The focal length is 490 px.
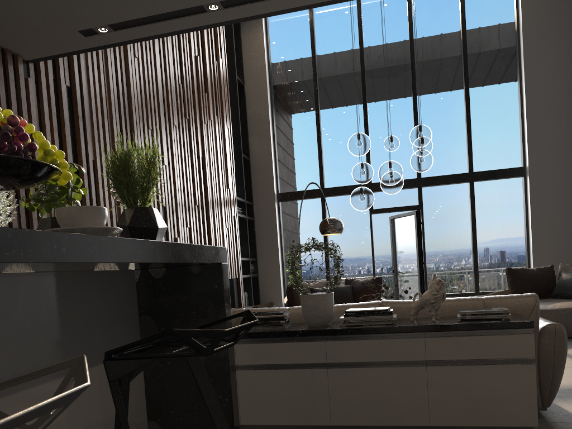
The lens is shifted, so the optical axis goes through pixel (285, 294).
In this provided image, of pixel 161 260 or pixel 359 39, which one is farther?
pixel 359 39

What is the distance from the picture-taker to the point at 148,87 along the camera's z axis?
16.5ft

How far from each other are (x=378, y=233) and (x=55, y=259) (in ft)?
84.8

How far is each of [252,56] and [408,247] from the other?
449 cm

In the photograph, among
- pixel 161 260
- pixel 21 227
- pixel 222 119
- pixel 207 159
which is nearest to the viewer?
pixel 161 260

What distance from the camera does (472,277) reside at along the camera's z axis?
28.0 ft

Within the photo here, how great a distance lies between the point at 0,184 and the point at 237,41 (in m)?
8.94

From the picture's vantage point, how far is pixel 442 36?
8392mm

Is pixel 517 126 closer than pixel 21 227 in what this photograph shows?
No

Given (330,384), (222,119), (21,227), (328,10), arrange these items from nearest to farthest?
(330,384) → (21,227) → (222,119) → (328,10)

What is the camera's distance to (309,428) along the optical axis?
3.01 meters

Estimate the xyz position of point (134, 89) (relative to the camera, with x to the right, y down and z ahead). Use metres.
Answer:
(-1.47, -2.00, 4.77)

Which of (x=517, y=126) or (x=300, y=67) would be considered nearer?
(x=517, y=126)

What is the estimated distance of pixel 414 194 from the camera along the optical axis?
8656 millimetres

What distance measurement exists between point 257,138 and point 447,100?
3388 mm

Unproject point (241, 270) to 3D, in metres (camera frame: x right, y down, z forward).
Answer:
(-0.70, -0.38, 7.64)

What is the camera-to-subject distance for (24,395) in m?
1.08

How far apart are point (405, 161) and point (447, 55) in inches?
74.4

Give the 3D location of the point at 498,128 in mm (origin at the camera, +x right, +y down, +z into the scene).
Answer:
(3600, -2800, 8280)

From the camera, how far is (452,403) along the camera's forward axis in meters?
2.79

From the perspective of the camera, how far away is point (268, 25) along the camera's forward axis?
9.06 m

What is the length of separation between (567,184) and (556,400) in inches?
222

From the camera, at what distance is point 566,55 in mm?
7743
